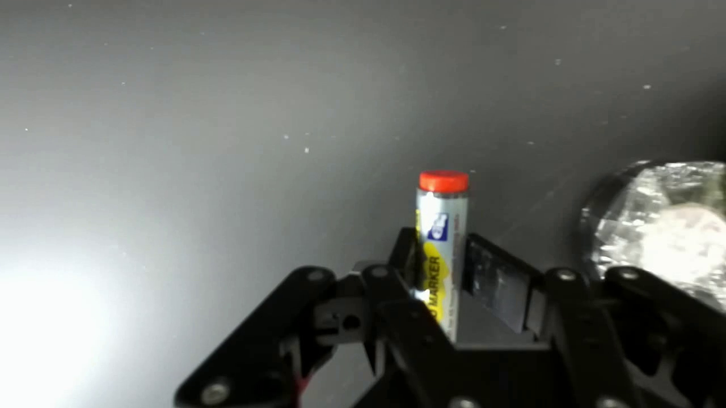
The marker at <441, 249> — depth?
~15.2 centimeters
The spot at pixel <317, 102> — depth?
~21.2 centimeters
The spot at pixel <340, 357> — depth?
~12.1 centimeters
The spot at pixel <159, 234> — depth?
~24.3 centimeters
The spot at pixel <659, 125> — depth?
~18.7 centimeters
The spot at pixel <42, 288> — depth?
~26.5 centimeters
